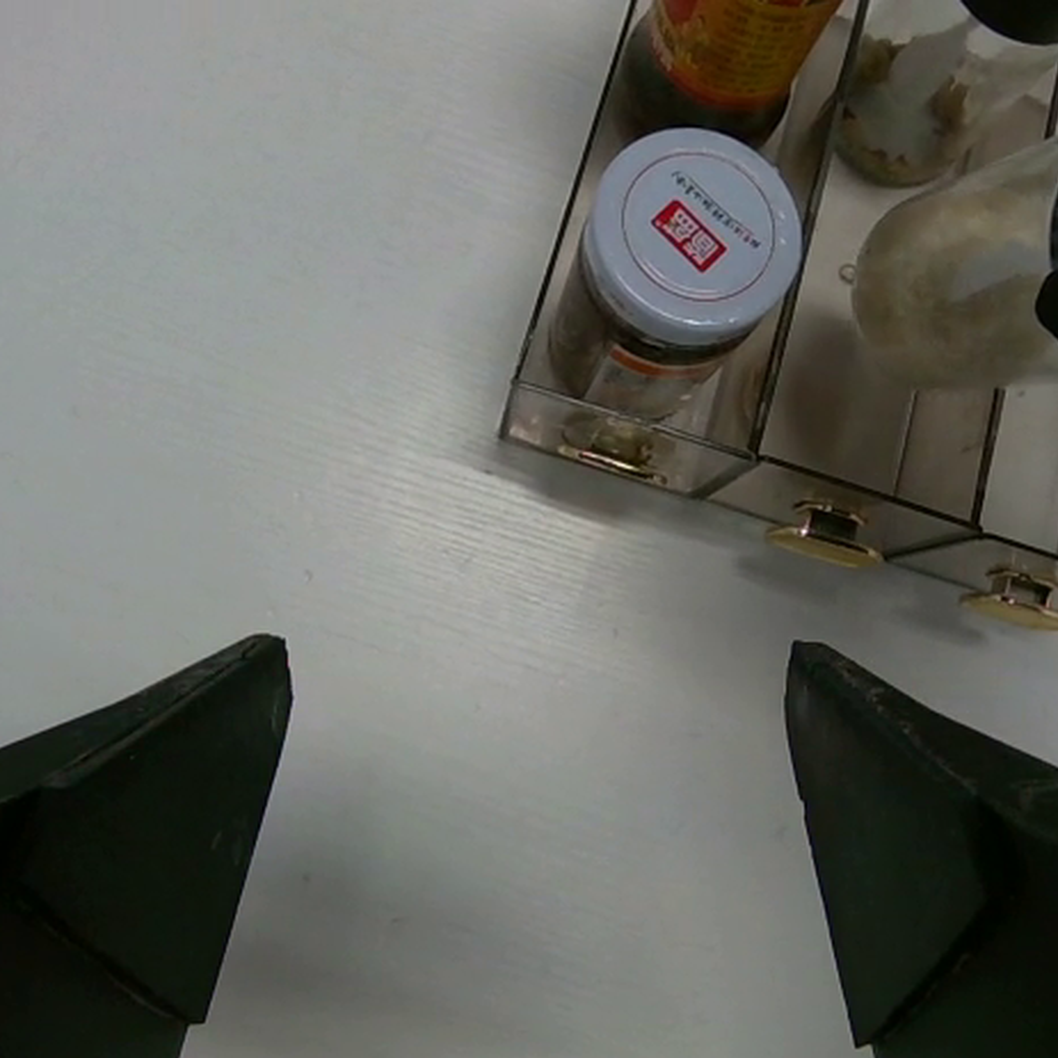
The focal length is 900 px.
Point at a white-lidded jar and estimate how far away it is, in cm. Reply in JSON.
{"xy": [691, 234], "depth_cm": 25.0}
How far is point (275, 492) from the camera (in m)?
0.32
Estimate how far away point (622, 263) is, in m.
0.25
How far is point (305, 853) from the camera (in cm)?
30.6
